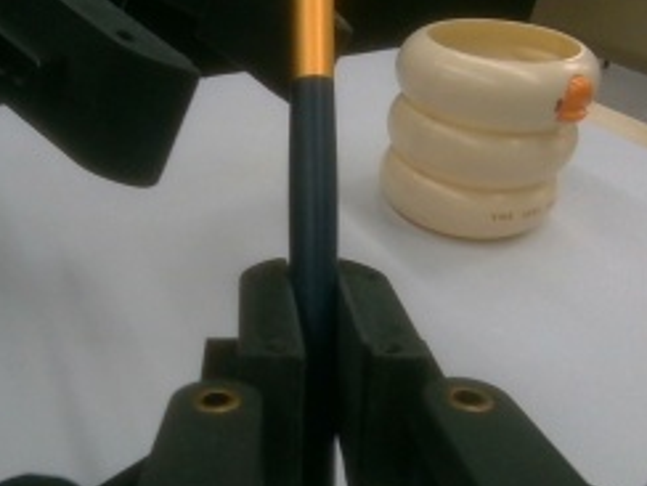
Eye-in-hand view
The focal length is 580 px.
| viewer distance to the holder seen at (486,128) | 29.9 centimeters |
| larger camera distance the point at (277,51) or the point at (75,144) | The point at (277,51) |
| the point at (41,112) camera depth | 9.4 centimeters |
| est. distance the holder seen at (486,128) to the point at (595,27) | 160.5 centimeters |
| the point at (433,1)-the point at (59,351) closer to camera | The point at (59,351) |
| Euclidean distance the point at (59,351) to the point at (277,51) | 16.3 centimeters |
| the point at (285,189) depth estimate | 36.5 centimeters |
